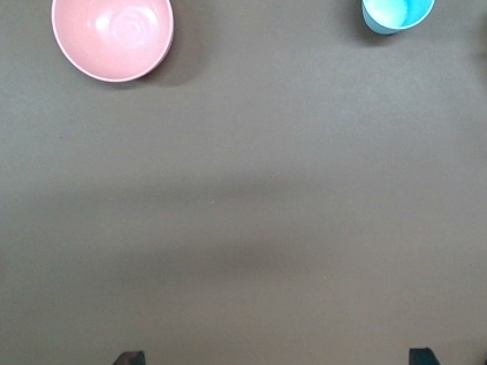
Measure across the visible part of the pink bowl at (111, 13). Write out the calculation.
Physical size ≈ 13.1 cm
Opposite edges: (52, 17), (172, 17)
Size in the image = 172 − 52 = 120 px
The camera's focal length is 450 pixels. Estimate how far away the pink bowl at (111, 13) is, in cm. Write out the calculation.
Distance from the camera = focal length × physical size ÷ size in the image = 450 × 13.1 ÷ 120 = 49.1 cm
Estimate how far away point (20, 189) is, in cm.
57.3
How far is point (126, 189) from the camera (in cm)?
57.2
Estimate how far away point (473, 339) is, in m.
0.600
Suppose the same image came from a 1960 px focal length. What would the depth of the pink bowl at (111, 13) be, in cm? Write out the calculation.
Distance from the camera = focal length × physical size ÷ size in the image = 1960 × 13.1 ÷ 120 = 214.0 cm
